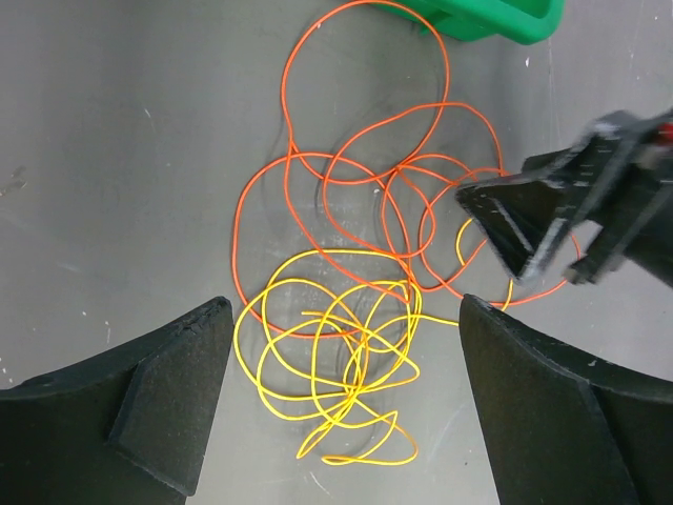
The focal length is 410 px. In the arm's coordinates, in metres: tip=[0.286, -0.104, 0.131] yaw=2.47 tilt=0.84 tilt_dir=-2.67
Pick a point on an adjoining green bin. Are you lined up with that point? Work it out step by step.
Adjoining green bin: pixel (527, 21)
Going straight down, the gripper lands at: (267, 262)
Gap right in the image ≈ 0.134 m
Gap up in the image ≈ 0.137 m
Image right, in the arm's axes = (cos(yaw), sin(yaw)) = (cos(2.47), sin(2.47)) = (-0.783, 0.622)
Image up, in the arm's axes = (-sin(yaw), cos(yaw)) = (-0.622, -0.783)
Move = gap right × image right + gap up × image up = 0.134 × (-0.783, 0.622) + 0.137 × (-0.622, -0.783) = (-0.190, -0.024) m
Goal = tip + move = (0.286, -0.104) + (-0.190, -0.024) = (0.096, -0.128) m
Length of the move = √((-0.190)² + (-0.024)²) = 0.192 m
Lined up (within 0.02 m)? 0.192 ≥ 0.02, so no
